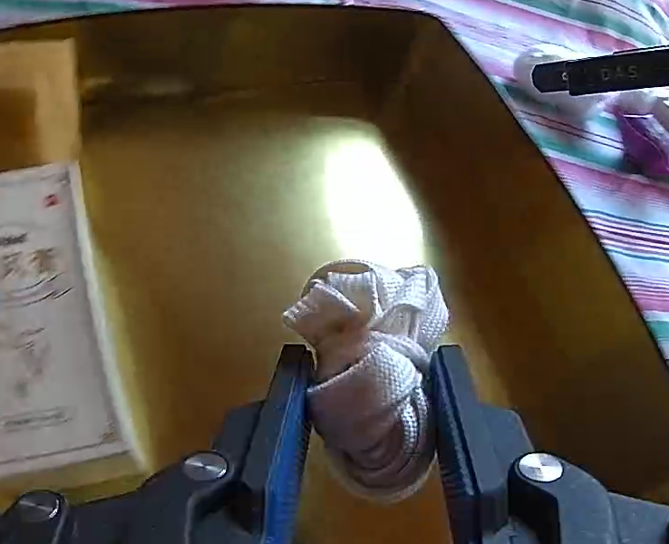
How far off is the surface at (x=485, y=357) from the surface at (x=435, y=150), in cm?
The distance is about 11.8 cm.
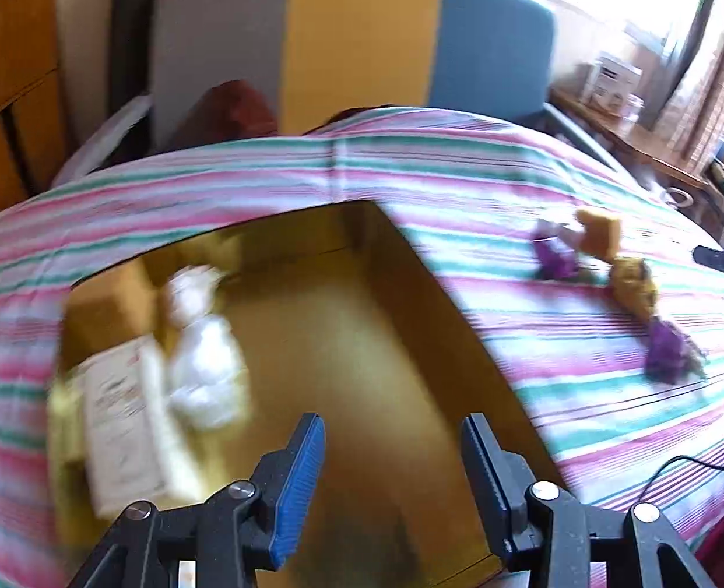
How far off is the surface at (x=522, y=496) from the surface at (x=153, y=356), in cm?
The distance is about 20.2 cm.
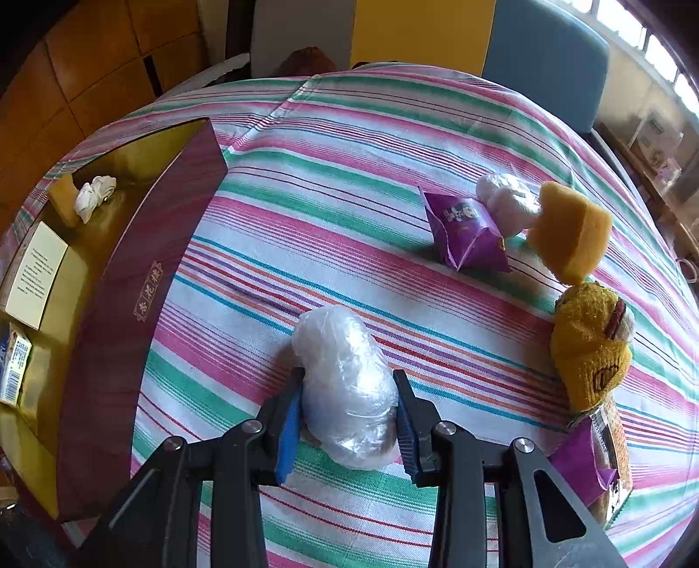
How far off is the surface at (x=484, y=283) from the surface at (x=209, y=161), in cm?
The distance is about 20.9 cm.
